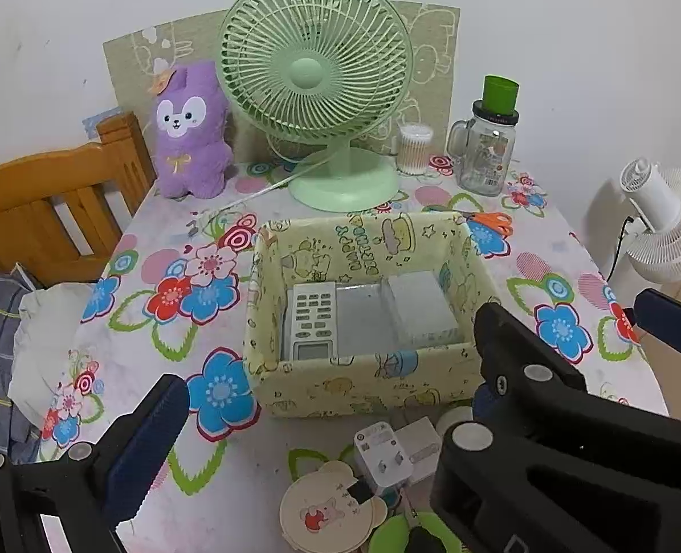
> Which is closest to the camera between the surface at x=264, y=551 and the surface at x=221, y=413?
surface at x=264, y=551
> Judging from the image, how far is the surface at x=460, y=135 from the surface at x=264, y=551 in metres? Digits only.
0.576
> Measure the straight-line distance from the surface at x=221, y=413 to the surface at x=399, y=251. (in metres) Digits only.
0.232
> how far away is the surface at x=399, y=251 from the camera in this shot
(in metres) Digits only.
0.348
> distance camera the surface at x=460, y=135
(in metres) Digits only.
0.493
